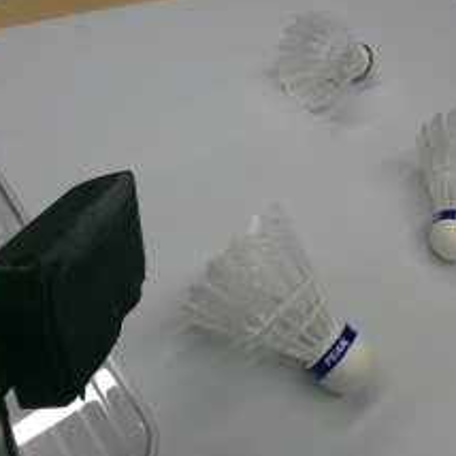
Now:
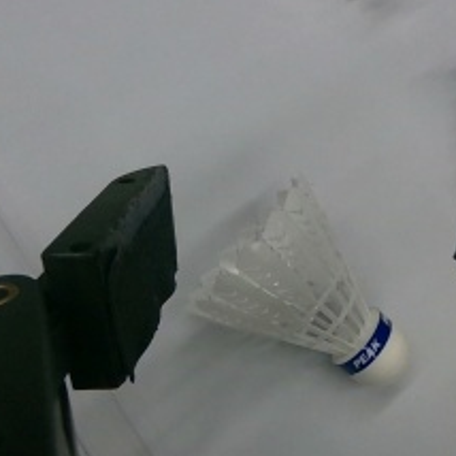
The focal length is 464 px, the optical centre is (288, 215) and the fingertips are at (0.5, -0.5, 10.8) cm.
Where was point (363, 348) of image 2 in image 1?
[330, 347]
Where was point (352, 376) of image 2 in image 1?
[322, 379]
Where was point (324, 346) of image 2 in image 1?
[298, 346]
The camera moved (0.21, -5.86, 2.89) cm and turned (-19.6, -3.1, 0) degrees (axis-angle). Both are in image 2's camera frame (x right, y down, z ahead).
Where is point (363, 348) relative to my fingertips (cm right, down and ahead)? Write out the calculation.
In image 1: (330, 347)
Lens distortion: small
Without the rotation = (330, 347) rotated by (19.6, 3.1, 0) degrees = (354, 185)
Parallax in y = 185 - 348 = -163 px
Pixels from centre = 185 - 215 = -30 px
Depth = (focal length · move down - pixels from centre · move ahead) / parallax = (464 · (-5.86) - (-30) · 2.89) / (-163) = (-2719.04 - (-86.7)) / (-163) = -2632.34 / (-163) = 16.1 cm
Right of the camera = (x - centre x) · depth / focal length = (363 - 288) · 16.1 / 464 = 2.6 cm
Down from the camera = (y - centre y) · depth / focal length = (348 - 215) · 16.1 / 464 = 4.6 cm
From the fingertips = (right, down, depth) - fingertips = (2.6, 4.6, 16.1) - (0.5, -0.5, 10.8) = (2.1, 5.1, 5.3) cm
If I closed now, would that point be between the fingertips? no
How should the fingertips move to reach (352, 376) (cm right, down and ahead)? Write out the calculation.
In image 1: (322, 379)
Lens distortion: small
Without the rotation = (322, 379) rotated by (19.6, 3.1, 0) degrees = (345, 214)
Parallax in y = 214 - 376 = -162 px
Pixels from centre = 214 - 215 = -1 px
Depth = (focal length · move down - pixels from centre · move ahead) / parallax = (464 · (-5.86) - (-1) · 2.89) / (-162) = (-2719.04 - (-2.89)) / (-162) = -2716.15 / (-162) = 16.8 cm
Right of the camera = (x - centre x) · depth / focal length = (352 - 288) · 16.8 / 464 = 2.3 cm
Down from the camera = (y - centre y) · depth / focal length = (376 - 215) · 16.8 / 464 = 5.8 cm
From the fingertips = (right, down, depth) - fingertips = (2.3, 5.8, 16.8) - (0.5, -0.5, 10.8) = (1.8, 6.3, 6.0) cm
If I closed now, would that point be between the fingertips? no
